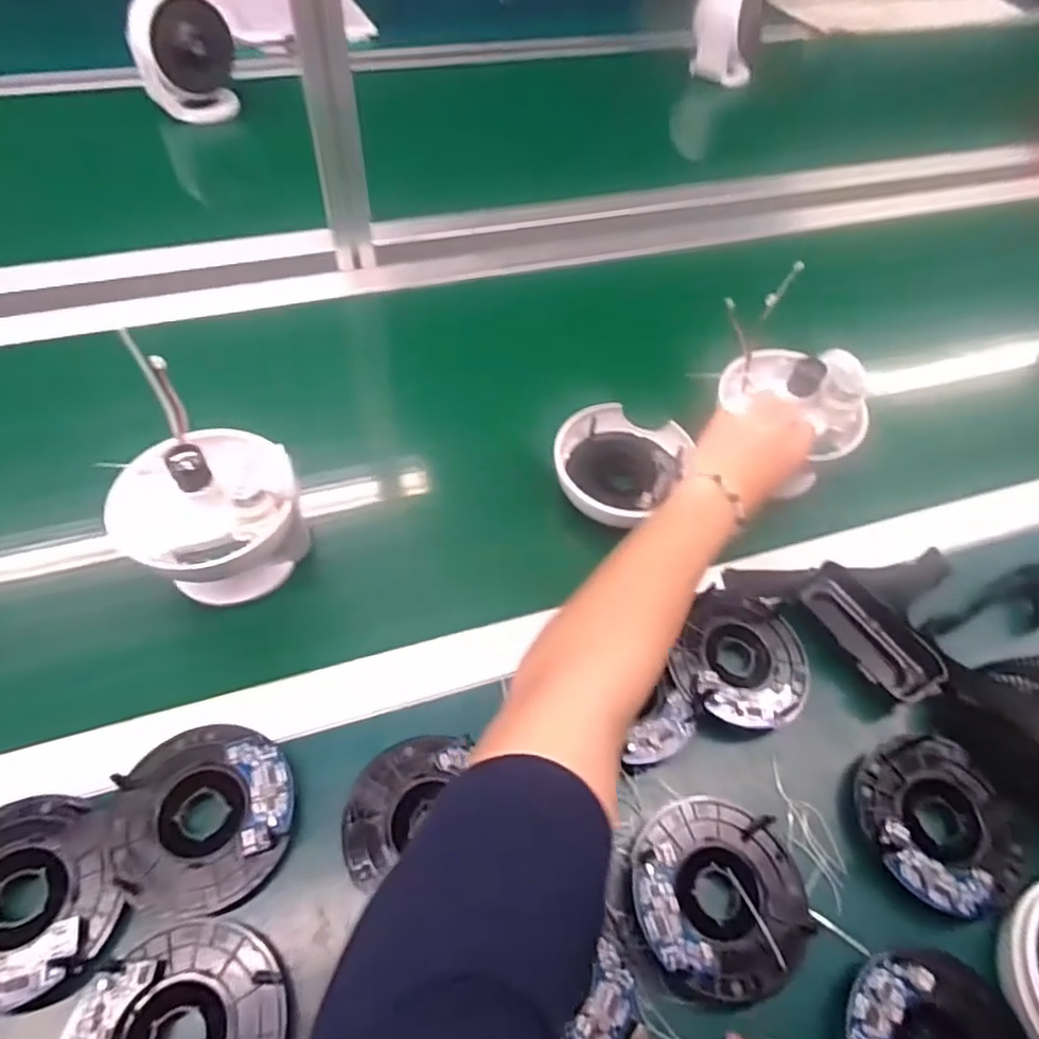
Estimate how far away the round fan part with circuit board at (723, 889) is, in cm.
39.4
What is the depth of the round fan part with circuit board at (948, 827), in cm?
42.7
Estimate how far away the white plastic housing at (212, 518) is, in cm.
47.5
